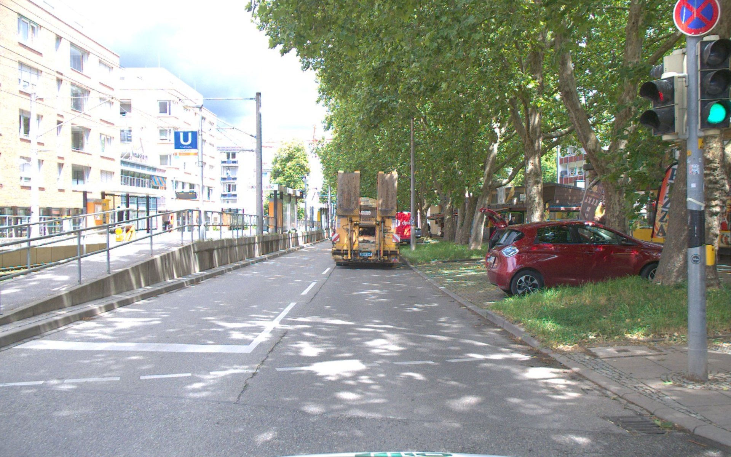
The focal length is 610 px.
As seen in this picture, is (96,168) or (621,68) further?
(96,168)

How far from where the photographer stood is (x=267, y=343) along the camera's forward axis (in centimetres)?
827

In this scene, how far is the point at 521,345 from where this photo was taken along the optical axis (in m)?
8.31

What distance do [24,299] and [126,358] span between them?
3.52 metres

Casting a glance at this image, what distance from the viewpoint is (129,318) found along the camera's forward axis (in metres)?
10.1

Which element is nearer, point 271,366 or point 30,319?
point 271,366

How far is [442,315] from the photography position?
36.5ft

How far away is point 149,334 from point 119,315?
185cm

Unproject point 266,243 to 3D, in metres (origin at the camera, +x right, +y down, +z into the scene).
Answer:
(-5.01, 0.87, 29.45)

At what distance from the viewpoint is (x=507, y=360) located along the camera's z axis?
748 cm

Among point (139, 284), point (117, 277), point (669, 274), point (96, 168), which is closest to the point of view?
point (669, 274)

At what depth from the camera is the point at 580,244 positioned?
12.5 meters

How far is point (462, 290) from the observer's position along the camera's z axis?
1520 centimetres

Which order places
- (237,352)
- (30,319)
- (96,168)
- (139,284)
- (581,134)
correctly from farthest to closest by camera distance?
1. (96,168)
2. (581,134)
3. (139,284)
4. (30,319)
5. (237,352)

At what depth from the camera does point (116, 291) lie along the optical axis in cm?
1199

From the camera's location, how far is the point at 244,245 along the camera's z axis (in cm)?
2418

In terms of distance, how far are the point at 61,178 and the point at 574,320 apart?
42.0 m

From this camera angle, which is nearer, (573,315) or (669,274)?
(573,315)

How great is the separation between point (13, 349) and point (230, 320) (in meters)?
3.35

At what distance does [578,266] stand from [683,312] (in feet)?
13.1

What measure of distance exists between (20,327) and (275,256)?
21.3m

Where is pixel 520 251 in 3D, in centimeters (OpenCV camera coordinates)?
(304, 53, 1257)

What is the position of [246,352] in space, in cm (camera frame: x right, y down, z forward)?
(-155, 150, 763)
